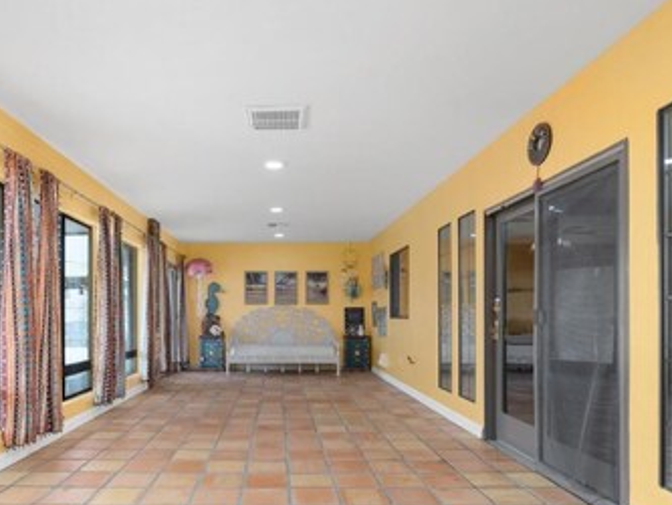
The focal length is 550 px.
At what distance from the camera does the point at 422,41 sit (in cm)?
321

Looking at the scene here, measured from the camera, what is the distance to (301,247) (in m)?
11.4

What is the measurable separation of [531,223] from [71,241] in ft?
14.9

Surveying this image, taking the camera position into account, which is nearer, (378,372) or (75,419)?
(75,419)

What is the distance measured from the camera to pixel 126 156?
518 centimetres

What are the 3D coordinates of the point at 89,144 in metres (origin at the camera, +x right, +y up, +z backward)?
(-2.21, 0.95, -4.79)

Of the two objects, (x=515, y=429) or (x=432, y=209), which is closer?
(x=515, y=429)

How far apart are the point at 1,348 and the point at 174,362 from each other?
627 cm

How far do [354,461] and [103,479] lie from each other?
6.06 ft

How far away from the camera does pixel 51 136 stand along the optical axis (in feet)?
14.9

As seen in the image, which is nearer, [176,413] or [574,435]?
[574,435]

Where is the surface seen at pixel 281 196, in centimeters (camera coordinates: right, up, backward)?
(-74, 68, -708)

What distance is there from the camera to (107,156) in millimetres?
5166

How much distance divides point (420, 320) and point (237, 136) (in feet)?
12.5

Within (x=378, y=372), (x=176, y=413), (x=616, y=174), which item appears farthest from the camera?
(x=378, y=372)

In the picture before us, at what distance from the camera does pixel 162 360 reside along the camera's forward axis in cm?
860

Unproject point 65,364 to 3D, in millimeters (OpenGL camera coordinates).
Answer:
(-2724, -1123, -5138)

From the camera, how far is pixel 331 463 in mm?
4044

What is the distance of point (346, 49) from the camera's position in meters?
3.25

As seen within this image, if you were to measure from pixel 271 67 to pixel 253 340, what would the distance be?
8163 mm

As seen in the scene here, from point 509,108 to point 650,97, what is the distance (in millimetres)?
1304

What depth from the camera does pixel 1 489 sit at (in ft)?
10.5

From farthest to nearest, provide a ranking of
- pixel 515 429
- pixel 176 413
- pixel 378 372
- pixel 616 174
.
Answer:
pixel 378 372, pixel 176 413, pixel 515 429, pixel 616 174
